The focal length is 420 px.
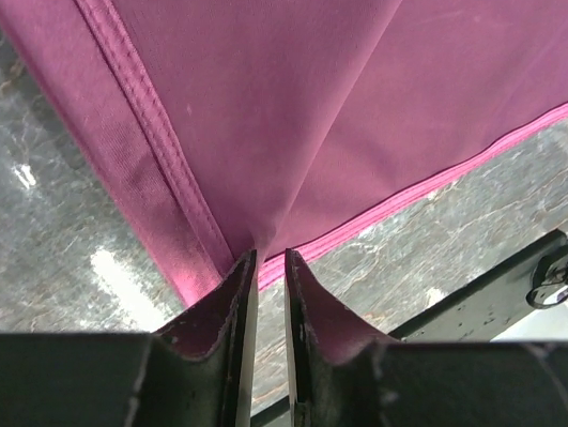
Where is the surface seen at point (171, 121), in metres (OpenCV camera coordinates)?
(-0.033, -0.027, 0.121)

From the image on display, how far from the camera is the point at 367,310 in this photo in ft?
0.85

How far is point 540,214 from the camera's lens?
30.3 centimetres

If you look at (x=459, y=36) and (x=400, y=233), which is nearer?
(x=459, y=36)

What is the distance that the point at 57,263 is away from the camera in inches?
5.30

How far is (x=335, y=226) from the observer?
0.19 m

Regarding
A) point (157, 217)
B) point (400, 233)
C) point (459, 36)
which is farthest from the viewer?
point (400, 233)

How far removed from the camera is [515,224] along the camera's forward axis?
0.955ft

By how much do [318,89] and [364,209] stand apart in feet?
0.23

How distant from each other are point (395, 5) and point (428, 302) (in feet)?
0.72

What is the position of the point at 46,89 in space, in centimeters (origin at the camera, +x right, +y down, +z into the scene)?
(-5.8, -3.0, 10.0)

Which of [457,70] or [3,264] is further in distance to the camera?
[457,70]

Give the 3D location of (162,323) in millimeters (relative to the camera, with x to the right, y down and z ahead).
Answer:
(-52, 47, 176)

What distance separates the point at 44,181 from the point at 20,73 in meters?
0.03

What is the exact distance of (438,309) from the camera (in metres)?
0.32

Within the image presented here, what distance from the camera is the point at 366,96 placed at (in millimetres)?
156

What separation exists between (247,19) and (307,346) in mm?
88

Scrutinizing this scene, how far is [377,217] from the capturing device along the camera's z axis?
19.8cm

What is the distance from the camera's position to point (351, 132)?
162 millimetres

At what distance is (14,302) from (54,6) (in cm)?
9.5

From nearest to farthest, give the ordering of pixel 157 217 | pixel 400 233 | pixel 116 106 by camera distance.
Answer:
pixel 116 106, pixel 157 217, pixel 400 233

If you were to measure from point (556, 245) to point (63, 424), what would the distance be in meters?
0.41

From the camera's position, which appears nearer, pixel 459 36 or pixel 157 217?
pixel 157 217
